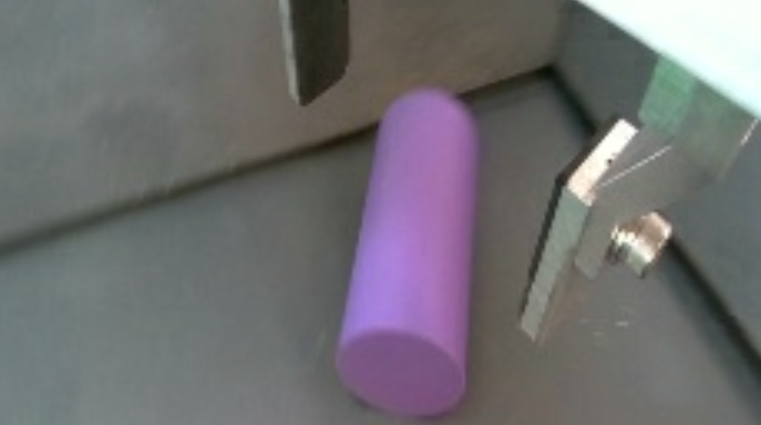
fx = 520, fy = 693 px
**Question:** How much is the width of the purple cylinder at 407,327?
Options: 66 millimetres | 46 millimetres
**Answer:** 46 millimetres

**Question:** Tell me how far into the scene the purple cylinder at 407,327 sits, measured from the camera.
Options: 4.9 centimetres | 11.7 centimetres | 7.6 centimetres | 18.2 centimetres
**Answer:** 18.2 centimetres

